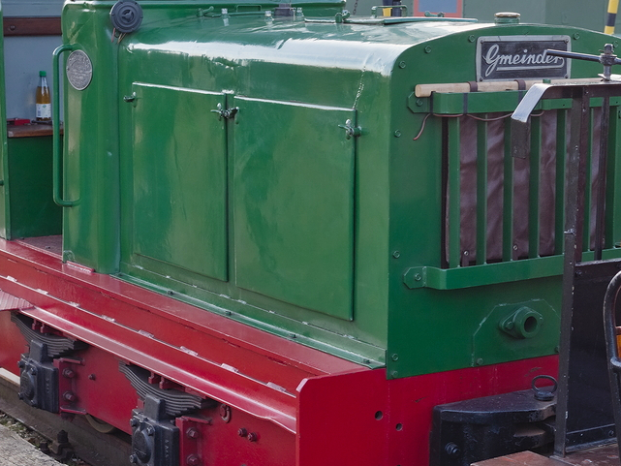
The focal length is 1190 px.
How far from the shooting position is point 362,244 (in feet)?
12.8

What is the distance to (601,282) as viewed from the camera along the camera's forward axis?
3662 mm

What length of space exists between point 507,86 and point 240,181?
108 cm

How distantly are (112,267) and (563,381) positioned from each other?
2.26m

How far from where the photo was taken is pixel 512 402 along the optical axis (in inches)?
155

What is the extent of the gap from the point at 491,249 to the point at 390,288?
0.41 meters

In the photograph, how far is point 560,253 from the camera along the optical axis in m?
4.12

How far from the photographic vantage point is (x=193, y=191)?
4.67 m

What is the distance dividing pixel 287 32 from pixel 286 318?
1054mm

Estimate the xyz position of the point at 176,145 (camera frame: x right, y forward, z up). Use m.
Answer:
(-0.53, 4.73, 0.35)

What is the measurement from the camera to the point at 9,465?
16.8ft

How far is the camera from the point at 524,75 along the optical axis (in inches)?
156

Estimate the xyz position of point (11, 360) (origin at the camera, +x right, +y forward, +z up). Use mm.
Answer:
(-1448, 5799, -618)

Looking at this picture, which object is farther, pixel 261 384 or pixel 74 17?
pixel 74 17

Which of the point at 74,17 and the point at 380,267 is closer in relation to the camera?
the point at 380,267

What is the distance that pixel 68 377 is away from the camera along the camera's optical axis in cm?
522

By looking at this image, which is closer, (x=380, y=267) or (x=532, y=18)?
(x=380, y=267)

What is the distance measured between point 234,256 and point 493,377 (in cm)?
109

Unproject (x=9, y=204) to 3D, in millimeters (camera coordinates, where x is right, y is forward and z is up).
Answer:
(-1491, 5922, 140)

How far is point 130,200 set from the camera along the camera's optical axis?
505 cm

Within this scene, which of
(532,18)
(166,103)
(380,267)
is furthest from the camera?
(532,18)

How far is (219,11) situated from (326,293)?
1560mm

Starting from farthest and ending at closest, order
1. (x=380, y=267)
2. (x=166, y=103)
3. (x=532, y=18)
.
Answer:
(x=532, y=18) > (x=166, y=103) > (x=380, y=267)
